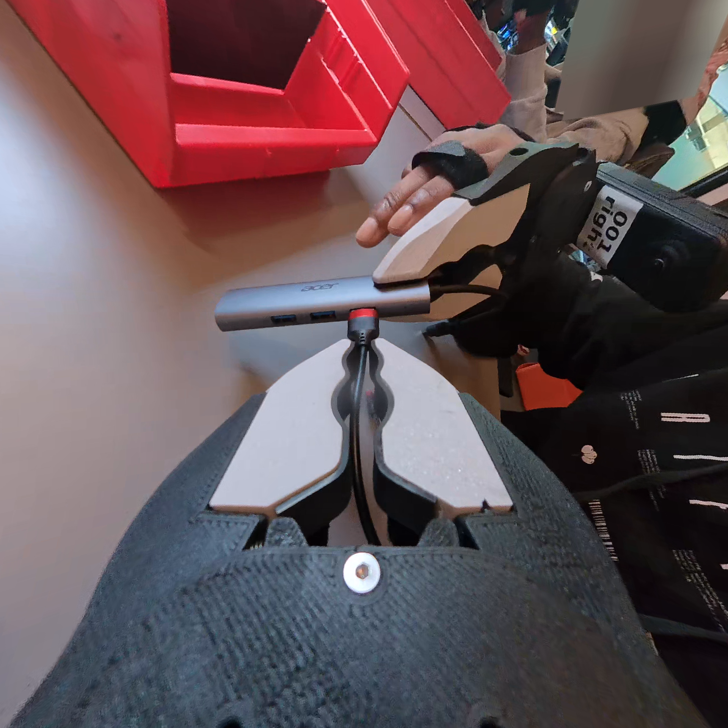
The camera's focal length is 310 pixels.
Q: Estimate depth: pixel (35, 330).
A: approx. 13.9 cm
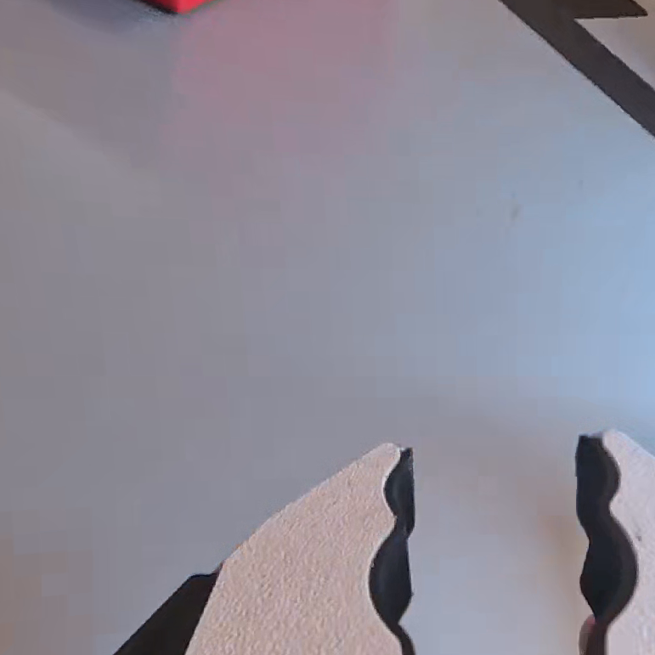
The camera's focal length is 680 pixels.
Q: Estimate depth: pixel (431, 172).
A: approx. 32.5 cm
